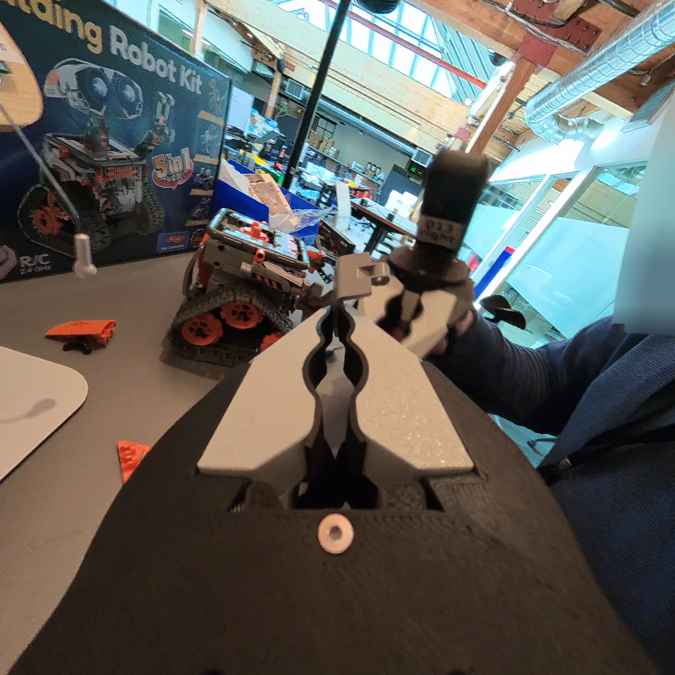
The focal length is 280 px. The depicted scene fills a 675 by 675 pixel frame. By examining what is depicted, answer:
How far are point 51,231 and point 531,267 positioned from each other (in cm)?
448.6

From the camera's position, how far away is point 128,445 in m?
0.185

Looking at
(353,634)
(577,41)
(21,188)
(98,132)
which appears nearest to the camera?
(353,634)

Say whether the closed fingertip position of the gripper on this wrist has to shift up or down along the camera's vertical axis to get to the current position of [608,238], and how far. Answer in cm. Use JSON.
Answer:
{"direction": "up", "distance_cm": 98.9}

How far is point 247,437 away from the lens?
70mm

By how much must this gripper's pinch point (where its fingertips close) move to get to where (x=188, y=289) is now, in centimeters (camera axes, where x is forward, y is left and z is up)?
(12.3, 14.5, 3.1)

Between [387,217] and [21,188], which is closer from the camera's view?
[21,188]

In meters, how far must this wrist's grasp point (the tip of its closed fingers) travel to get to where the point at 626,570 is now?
0.267

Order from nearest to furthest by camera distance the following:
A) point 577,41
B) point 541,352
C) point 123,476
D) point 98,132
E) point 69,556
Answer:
1. point 69,556
2. point 123,476
3. point 98,132
4. point 541,352
5. point 577,41

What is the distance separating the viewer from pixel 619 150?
9.582 feet

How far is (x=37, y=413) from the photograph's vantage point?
0.180m

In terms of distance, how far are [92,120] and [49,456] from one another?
27.6 cm

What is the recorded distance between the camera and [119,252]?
1.092ft

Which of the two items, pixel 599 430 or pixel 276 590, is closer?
pixel 276 590

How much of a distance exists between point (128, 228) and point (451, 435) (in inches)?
15.76

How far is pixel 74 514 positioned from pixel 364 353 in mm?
185

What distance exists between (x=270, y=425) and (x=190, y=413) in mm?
23

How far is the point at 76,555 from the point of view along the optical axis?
0.467ft

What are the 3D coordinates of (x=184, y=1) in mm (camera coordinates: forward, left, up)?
(4692, 2543, 5560)

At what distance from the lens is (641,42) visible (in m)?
1.855

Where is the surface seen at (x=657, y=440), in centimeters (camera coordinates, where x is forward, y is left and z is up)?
(22.0, -24.8, -8.0)

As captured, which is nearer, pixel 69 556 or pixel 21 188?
pixel 69 556

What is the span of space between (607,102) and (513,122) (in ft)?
7.126

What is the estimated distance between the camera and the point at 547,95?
9.764 ft

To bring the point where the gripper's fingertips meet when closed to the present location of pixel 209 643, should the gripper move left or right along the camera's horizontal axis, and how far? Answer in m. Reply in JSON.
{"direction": "left", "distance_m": 0.018}

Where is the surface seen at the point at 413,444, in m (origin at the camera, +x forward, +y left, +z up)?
(0.068, -0.018, -0.026)

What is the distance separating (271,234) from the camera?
308mm
